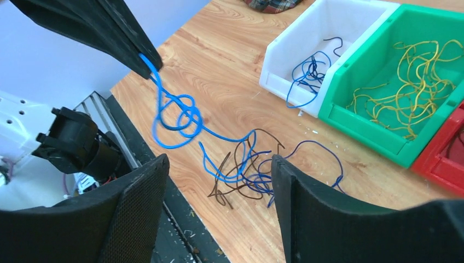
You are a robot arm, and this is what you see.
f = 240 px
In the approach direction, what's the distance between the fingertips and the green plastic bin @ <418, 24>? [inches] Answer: About 9 inches.
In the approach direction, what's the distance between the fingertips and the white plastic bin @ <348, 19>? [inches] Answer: About 12 inches.
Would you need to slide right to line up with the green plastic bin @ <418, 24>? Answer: Yes.
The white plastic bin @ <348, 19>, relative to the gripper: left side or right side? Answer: Right, no doubt.
